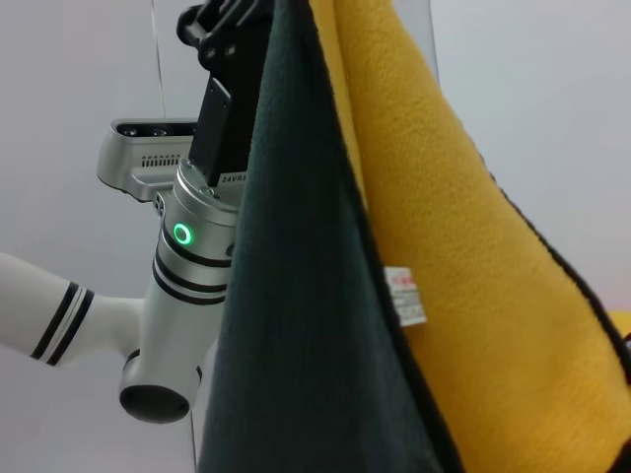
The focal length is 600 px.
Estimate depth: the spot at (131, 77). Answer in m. approximately 0.74 meters
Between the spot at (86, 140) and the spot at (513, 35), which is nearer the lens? the spot at (86, 140)
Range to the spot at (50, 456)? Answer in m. approximately 0.68 meters
